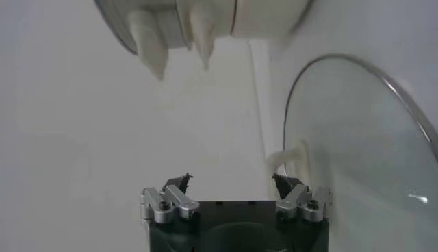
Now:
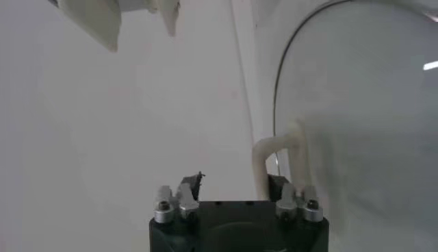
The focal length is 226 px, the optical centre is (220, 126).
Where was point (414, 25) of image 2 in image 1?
[379, 83]
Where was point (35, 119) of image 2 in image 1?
[74, 128]
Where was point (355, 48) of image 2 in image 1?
[345, 91]
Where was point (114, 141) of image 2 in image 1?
[140, 151]
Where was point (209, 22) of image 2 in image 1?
[229, 50]
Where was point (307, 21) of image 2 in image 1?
[312, 65]
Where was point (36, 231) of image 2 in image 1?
[67, 228]
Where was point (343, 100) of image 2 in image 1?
[337, 127]
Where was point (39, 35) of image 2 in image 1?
[84, 57]
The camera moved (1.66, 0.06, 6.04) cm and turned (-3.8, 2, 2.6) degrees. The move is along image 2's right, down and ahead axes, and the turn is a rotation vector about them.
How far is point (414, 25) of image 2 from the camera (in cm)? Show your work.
Match in image 1: (379, 83)
Lens distortion: small
Corrected for the turn = (379, 83) rotated by (3.8, -2, -2.6) degrees = (367, 61)
Disparity in x = 367 − 414 = -47 px
Pixels from centre = 367 − 220 = 147 px
Depth = (focal length × move right − pixels from centre × move ahead) ÷ disparity = (226 × 1.66 − 147 × 6.04) ÷ (-47) = (375.16 − 887.88) ÷ (-47) = -512.72 ÷ (-47) = 10.9 cm
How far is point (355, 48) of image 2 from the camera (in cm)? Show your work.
Match in image 1: (345, 91)
Lens distortion: small
Corrected for the turn = (345, 91) rotated by (3.8, -2, -2.6) degrees = (334, 71)
Disparity in y = 71 − 48 = 23 px
Pixels from centre = 71 − 126 = -55 px
Depth = (focal length × move down − pixels from centre × move ahead) ÷ disparity = (226 × 0.06 − (-55) × 6.04) ÷ 23 = (13.56 − (-332.2)) ÷ 23 = 345.76 ÷ 23 = 15.0 cm
